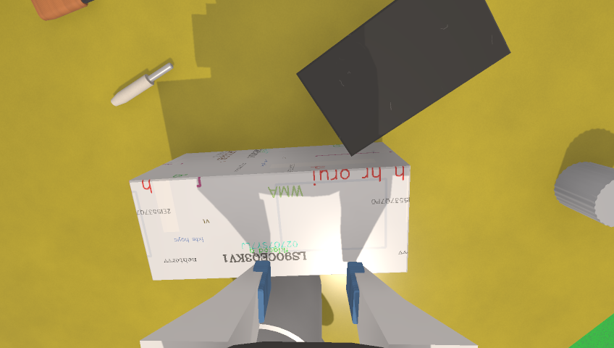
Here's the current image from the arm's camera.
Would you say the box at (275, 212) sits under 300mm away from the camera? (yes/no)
Yes.
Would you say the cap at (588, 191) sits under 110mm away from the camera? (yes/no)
No.
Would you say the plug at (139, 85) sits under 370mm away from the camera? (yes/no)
Yes.
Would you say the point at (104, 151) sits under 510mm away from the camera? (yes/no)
Yes.
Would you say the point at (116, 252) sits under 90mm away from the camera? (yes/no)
No.
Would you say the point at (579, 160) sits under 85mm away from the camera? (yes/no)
No.
